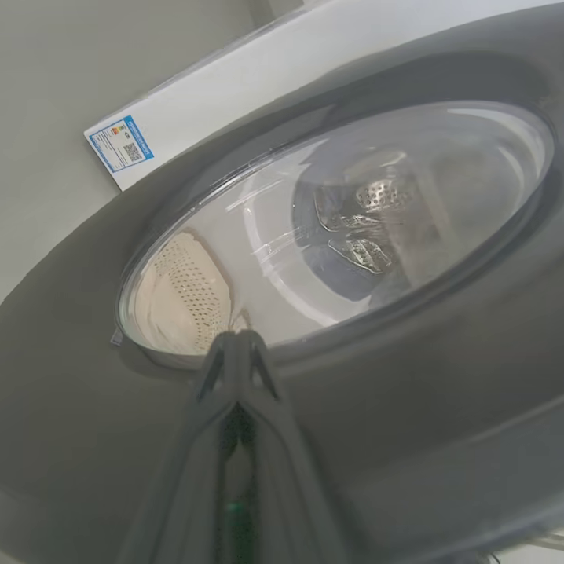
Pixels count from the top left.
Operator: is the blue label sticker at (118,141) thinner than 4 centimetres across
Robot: No.
